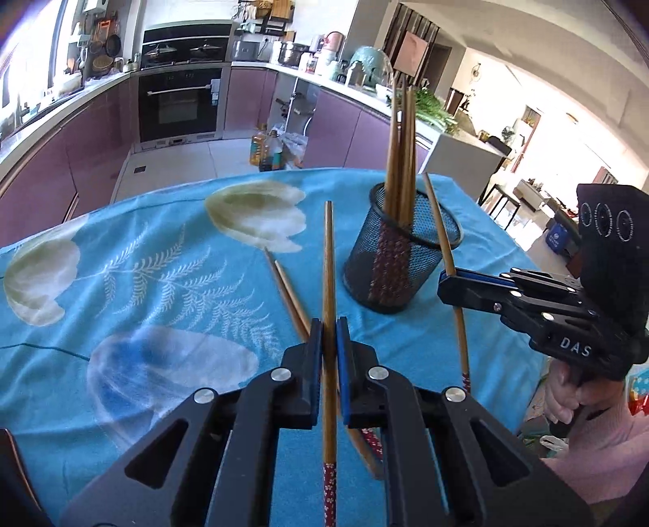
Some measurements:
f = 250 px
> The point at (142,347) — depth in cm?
15.1 cm.
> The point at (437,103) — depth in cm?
74.9 cm.
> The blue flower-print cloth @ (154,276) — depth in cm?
19.8 cm.
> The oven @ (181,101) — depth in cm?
156.0 cm.
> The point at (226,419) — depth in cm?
6.4 cm.
